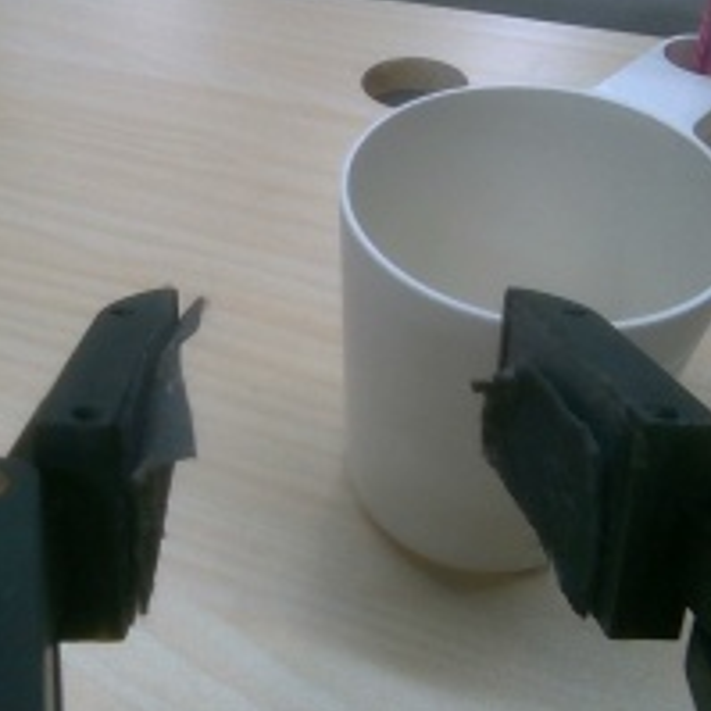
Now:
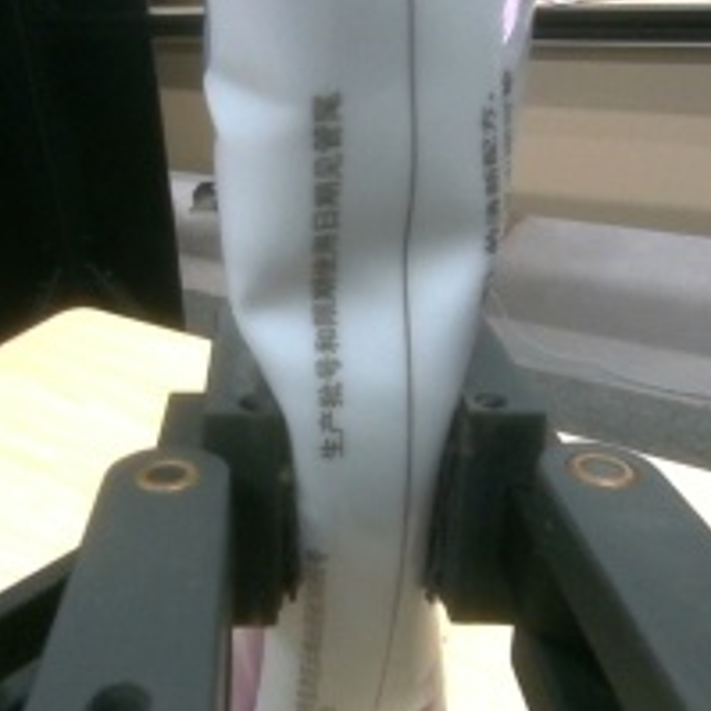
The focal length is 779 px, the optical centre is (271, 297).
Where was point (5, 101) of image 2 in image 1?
out of view
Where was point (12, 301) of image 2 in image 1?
out of view
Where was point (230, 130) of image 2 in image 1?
moved
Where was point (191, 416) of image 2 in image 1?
on the gripper
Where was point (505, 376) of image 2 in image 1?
on the gripper
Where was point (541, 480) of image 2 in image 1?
on the gripper
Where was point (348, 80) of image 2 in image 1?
out of view
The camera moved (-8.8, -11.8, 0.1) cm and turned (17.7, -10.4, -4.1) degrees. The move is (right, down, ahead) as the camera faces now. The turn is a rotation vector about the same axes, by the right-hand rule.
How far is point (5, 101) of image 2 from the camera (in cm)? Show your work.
Match in image 1: out of view, so can't triangulate
Depth by eye ≈ 144.3 cm
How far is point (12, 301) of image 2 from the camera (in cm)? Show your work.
Match in image 1: out of view, so can't triangulate
Depth by eye ≈ 159.3 cm
